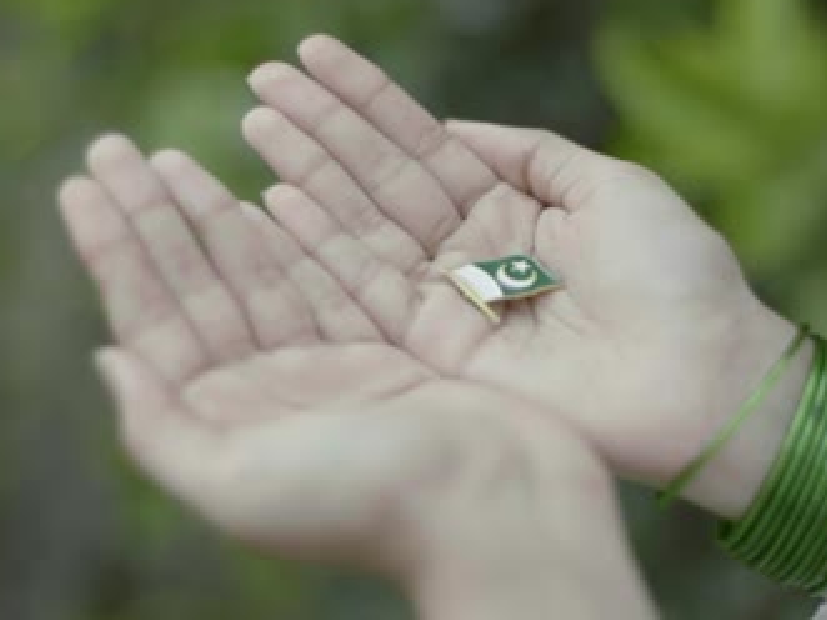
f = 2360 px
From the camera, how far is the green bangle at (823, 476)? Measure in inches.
24.6

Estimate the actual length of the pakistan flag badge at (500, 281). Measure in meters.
0.028

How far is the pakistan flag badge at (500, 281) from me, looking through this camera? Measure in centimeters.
65.3

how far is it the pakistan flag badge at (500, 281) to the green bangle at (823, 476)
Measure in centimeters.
10.3

